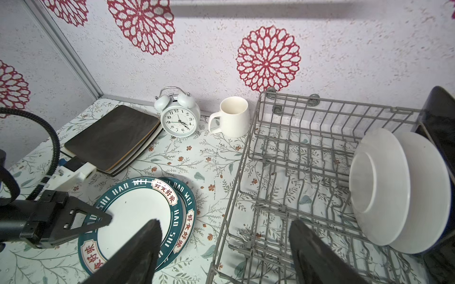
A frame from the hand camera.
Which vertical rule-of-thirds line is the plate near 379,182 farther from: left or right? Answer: left
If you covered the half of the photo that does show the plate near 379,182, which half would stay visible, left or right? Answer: left
